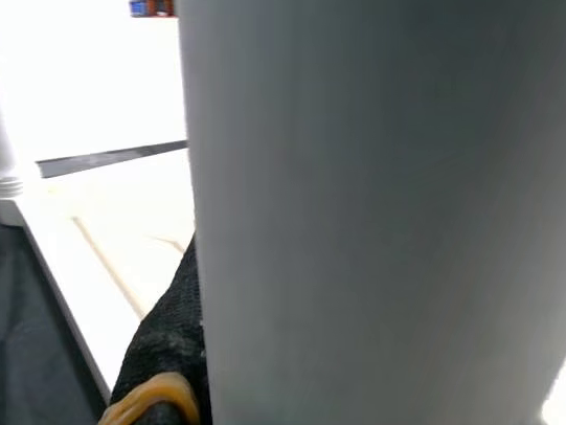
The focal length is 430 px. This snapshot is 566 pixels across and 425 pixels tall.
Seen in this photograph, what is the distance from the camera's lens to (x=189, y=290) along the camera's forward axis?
0.07 meters

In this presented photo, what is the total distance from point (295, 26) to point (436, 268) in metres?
0.03

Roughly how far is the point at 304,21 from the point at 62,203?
18.61 inches

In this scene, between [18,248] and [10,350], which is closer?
[10,350]

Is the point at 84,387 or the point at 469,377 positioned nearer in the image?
the point at 469,377

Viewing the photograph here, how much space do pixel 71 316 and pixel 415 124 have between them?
0.31 meters

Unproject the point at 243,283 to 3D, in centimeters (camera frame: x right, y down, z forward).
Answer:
(-0.5, 0.9, 5.5)

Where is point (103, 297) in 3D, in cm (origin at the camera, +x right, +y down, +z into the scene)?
(-13.6, 6.4, 31.2)

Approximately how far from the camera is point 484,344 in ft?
0.17

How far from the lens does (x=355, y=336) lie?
52 mm

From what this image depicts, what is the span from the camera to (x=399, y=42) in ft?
0.12

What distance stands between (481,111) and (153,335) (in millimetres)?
54

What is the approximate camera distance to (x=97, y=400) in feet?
0.86

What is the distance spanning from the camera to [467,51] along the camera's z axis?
0.122 ft

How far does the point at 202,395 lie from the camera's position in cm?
6.4

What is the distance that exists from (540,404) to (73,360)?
0.30m

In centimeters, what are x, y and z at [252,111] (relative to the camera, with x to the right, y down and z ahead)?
(-0.3, -1.1, 4.5)

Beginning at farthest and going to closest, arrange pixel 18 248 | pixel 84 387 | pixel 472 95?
pixel 18 248
pixel 84 387
pixel 472 95

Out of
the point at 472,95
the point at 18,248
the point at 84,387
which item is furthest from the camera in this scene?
the point at 18,248

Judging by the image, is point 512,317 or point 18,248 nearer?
point 512,317

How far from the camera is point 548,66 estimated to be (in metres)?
0.04

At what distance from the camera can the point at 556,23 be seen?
0.04 meters

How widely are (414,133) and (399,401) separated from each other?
37mm
